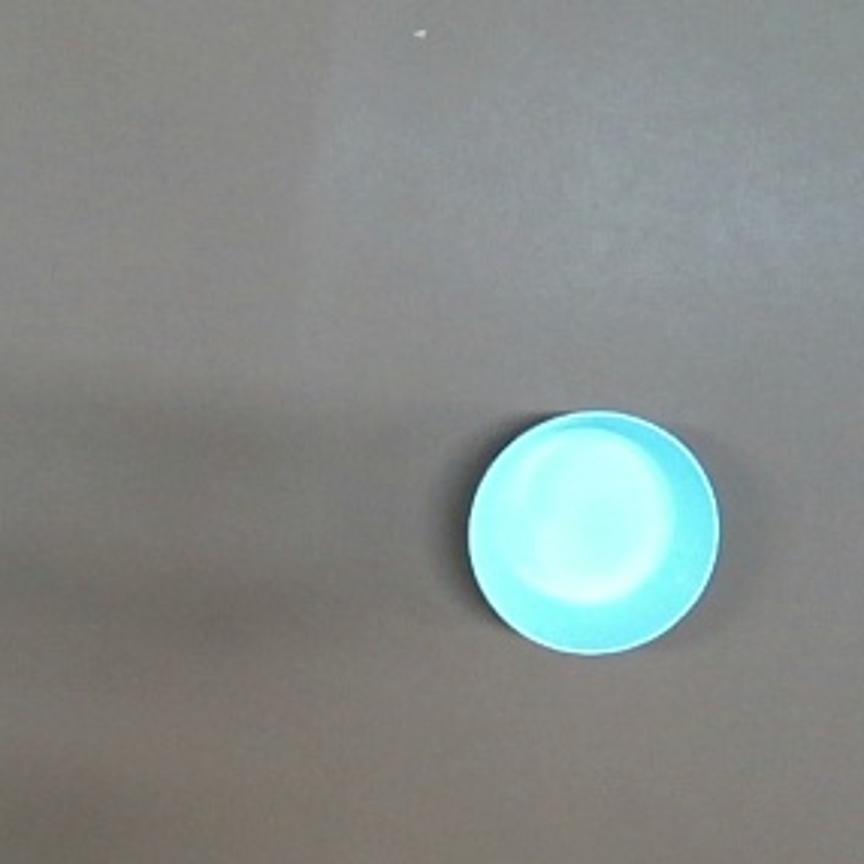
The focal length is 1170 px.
Query: If you counted objects on each side of the photo's vertical midline, which side's count, right or left, would leave out the blue bowl at (596, 515)?
A: right
B: left
Result: B: left
Query: Which side, right or left, should the arm veer to avoid clipping the blue bowl at (596, 515)?
A: left
B: right
Result: A: left
